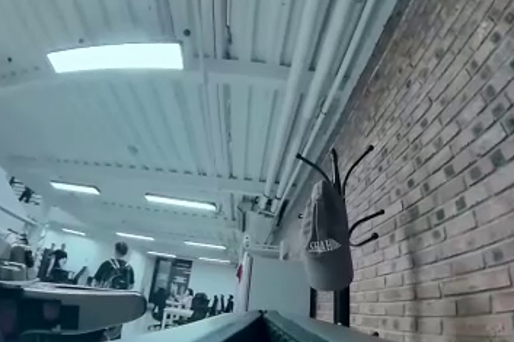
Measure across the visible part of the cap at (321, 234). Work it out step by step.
Physical size ≈ 11.5 cm
Endpoints: (303, 237), (347, 232)
Size in pixels = sqrt((347 - 303)^2 + (237 - 232)^2) = 44 px
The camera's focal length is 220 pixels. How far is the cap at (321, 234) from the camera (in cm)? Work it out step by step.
Distance from the camera = focal length * physical size / size in pixels = 220 * 11.5 / 44 = 57.5 cm
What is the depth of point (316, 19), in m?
1.045
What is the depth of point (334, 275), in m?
0.519
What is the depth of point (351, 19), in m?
1.060
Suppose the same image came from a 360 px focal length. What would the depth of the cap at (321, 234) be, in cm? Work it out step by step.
Distance from the camera = focal length * physical size / size in pixels = 360 * 11.5 / 44 = 94.1 cm
